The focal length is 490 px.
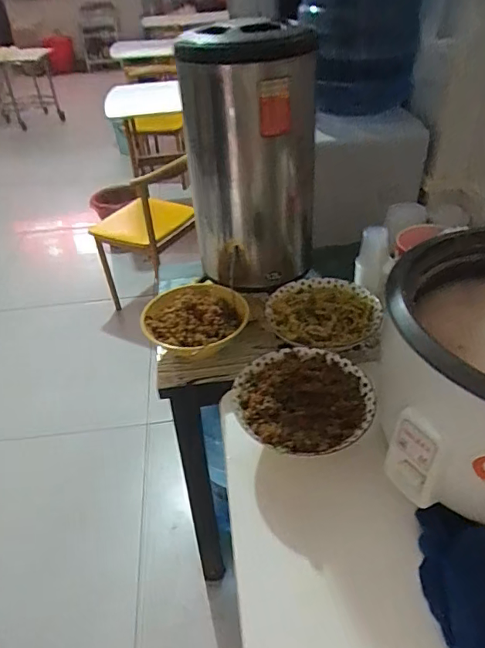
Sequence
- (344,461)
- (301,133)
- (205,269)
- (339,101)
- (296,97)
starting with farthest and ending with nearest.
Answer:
(339,101)
(205,269)
(301,133)
(296,97)
(344,461)

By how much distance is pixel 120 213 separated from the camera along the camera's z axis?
6.891 feet

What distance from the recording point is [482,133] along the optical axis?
1021 mm

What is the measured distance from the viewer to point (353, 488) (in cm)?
61.1

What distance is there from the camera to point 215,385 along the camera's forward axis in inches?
32.81

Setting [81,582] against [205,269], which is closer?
[205,269]

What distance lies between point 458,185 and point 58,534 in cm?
167.0

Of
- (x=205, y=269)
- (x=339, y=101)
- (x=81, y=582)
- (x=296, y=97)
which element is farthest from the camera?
(x=81, y=582)

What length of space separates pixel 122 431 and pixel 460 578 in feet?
4.429

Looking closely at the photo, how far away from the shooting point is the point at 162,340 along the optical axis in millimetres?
835

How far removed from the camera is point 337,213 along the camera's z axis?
1.098 meters

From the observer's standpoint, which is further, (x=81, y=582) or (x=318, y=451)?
(x=81, y=582)

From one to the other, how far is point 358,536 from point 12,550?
5.066 feet

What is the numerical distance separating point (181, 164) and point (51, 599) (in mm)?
1569

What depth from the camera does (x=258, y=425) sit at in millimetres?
646

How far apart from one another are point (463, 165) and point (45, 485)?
5.410ft

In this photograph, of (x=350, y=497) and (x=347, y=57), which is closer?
(x=350, y=497)

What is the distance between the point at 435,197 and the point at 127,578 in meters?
1.498

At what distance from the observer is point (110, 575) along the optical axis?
165.0 centimetres

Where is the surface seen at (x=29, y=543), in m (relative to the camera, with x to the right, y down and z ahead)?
(-0.747, 0.771, 1.717)

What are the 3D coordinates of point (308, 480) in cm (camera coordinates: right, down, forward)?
(8.4, 19.8, 61.9)

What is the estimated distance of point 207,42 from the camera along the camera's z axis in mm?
688

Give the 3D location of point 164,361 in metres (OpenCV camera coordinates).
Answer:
(-0.136, 0.066, 0.856)
